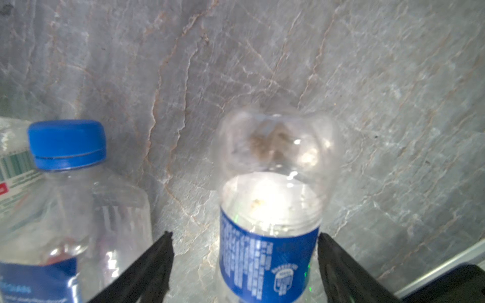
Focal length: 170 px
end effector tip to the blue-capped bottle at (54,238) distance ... 9.4 cm
